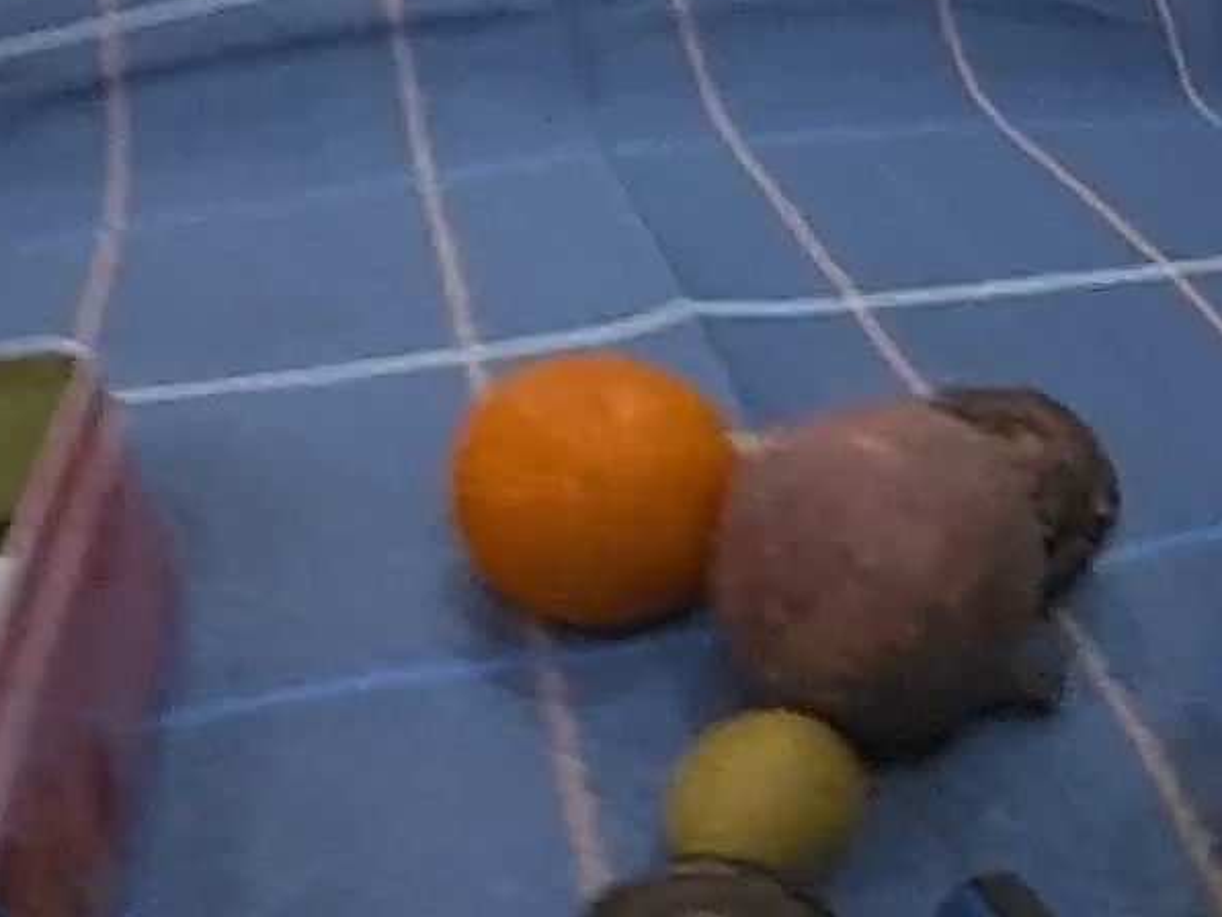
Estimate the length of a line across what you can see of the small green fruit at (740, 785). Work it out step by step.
Actual span ~ 2.6 cm
Edge pixels: (674, 773), (864, 809)
Apparent span = sqrt((864 - 674)**2 + (809 - 773)**2) = 193 px
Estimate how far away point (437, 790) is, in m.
0.183
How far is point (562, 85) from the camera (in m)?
0.359
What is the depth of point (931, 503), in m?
0.153
